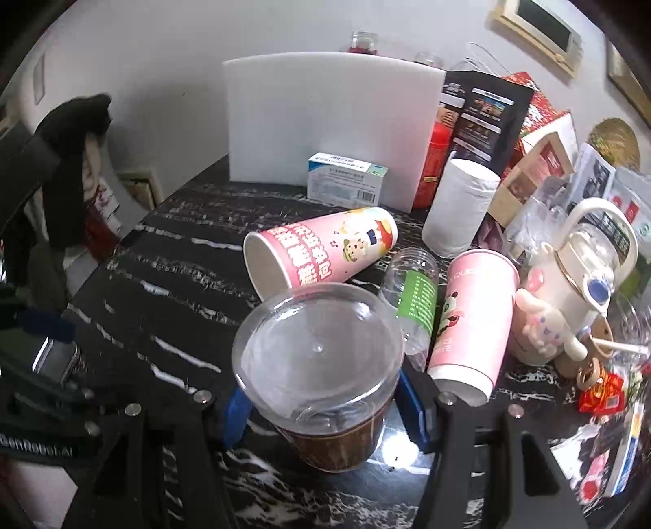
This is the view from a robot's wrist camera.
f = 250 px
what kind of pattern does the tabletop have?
it's black with white, marble-like veins and streaks.

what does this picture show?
a robot-style gripper at a cluttered black table with a clear lidded cup, pink paper cups, a bottle and assorted packages.

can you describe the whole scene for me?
a black gripper reaches over a dark marble-patterned table crowded with cups, a plastic bottle, small boxes and packets. a clear lidded cup with some brown liquid sits right in front of the gripper, with two pink cups behind it. a white panel stands at the back near a black pouch and a white roll, and dark clothing hangs off to the left.

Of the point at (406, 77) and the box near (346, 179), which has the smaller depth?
The point at (406, 77).

